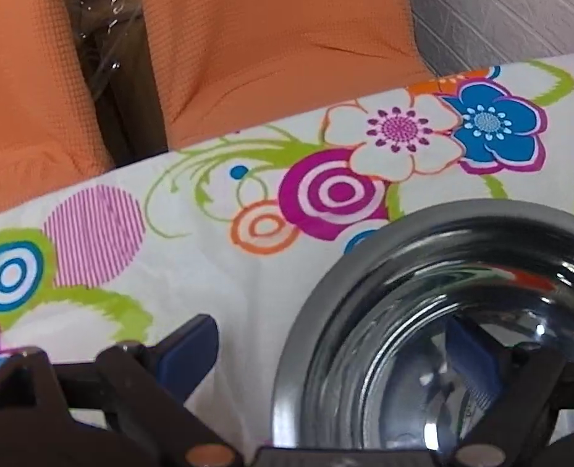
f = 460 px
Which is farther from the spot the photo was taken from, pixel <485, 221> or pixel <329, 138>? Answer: Pixel <329, 138>
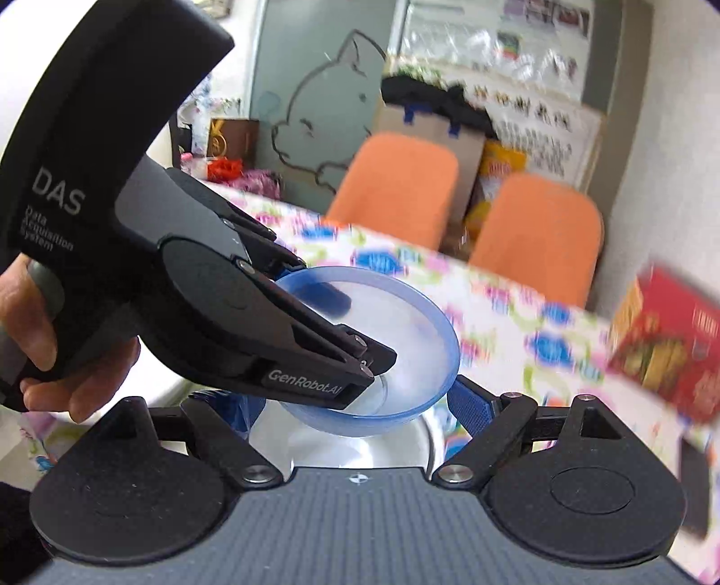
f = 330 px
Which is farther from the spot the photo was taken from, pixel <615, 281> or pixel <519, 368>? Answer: Pixel <615, 281>
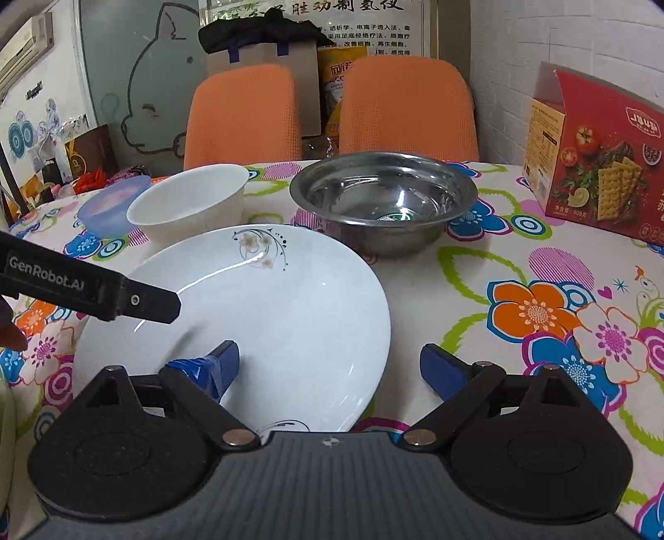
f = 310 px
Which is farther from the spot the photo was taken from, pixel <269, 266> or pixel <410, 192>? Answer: Pixel <410, 192>
